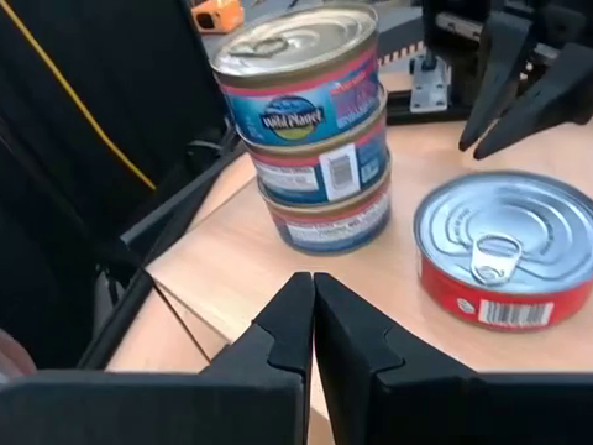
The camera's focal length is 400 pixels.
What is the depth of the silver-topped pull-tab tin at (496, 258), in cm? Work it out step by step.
Physical span ≈ 2.3 cm
Edges: (496, 234), (496, 284)
Apparent span = 284 − 234 = 50 px
Depth = focal length × physical span / apparent span = 400 × 2.3 / 50 = 18.4 cm
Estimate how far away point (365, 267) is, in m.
0.24
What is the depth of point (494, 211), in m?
0.18
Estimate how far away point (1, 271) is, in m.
1.19
